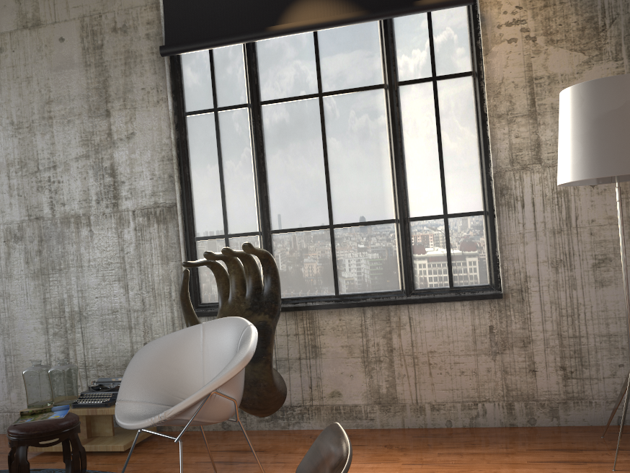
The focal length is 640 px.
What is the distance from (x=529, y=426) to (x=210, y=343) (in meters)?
2.37

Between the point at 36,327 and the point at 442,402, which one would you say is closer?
the point at 442,402

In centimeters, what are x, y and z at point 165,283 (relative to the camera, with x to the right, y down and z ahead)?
(-123, 38, 529)

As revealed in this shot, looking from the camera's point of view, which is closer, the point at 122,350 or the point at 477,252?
the point at 477,252

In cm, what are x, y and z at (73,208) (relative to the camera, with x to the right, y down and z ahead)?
(-206, -24, 552)

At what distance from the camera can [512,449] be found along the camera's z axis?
4.08m

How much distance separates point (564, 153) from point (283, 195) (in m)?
2.20

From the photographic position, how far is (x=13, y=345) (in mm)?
5689

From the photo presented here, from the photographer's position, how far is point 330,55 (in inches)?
198

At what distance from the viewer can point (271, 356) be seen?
14.5 feet

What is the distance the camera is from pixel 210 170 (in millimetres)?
5298

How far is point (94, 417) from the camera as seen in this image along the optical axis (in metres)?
5.04

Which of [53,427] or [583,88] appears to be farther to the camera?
[53,427]

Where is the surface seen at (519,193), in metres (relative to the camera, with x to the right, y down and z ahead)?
(1.47, -0.31, 4.55)

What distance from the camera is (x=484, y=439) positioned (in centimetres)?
434

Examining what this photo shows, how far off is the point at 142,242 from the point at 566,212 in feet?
10.9

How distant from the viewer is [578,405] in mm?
4442

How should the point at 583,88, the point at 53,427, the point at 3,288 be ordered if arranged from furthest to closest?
the point at 3,288 > the point at 53,427 > the point at 583,88

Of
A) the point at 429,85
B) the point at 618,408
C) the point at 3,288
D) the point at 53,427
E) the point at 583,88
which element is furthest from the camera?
the point at 3,288

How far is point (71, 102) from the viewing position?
5.52 m

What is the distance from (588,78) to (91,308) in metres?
4.31

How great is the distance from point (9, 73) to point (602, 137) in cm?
485

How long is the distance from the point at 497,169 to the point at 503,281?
0.81 meters
